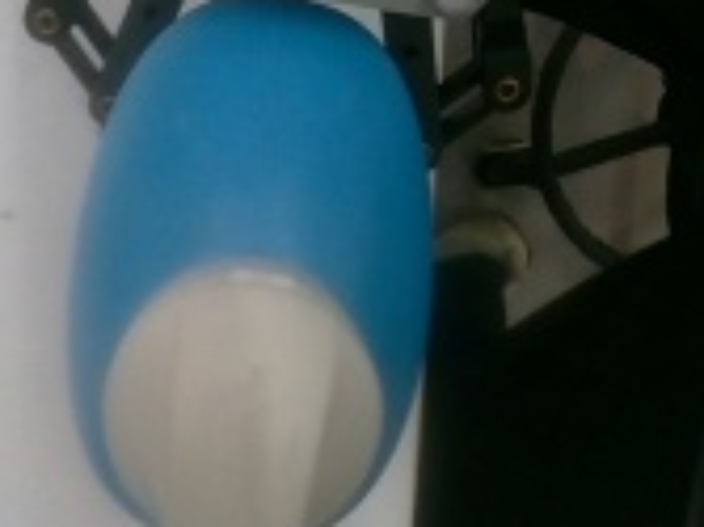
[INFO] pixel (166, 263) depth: 12.5 cm
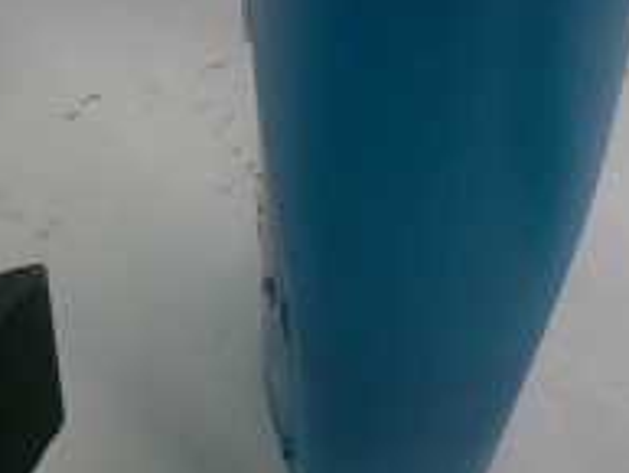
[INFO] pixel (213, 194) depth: 28.0 cm
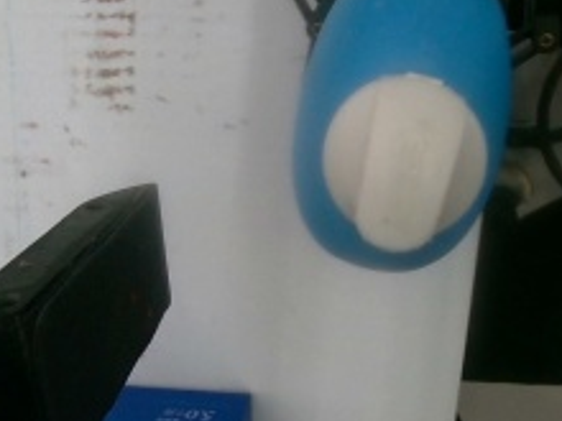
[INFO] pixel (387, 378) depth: 39.9 cm
